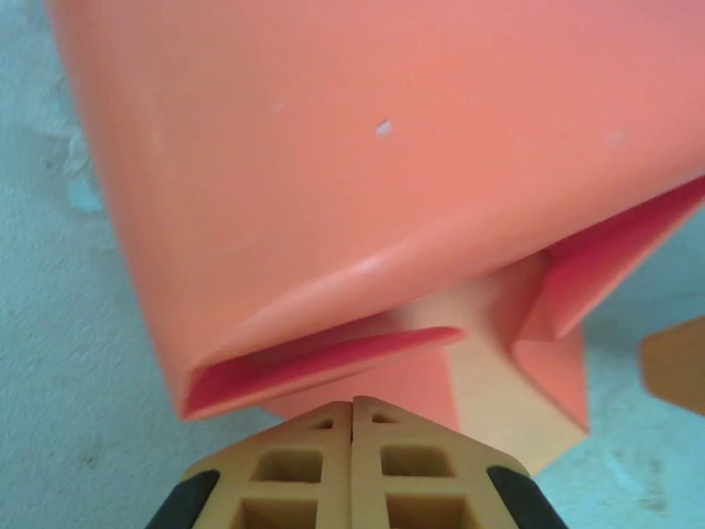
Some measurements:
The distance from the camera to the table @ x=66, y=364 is 11 centimeters.
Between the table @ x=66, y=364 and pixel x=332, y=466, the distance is 8 centimeters.
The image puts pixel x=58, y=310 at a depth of 11 centimeters.
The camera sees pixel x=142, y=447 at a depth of 11 centimeters.
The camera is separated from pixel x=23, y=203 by 12 centimeters.
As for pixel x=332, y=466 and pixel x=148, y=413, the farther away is pixel x=148, y=413.
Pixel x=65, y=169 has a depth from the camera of 12 centimeters.
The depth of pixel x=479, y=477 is 6 centimeters.
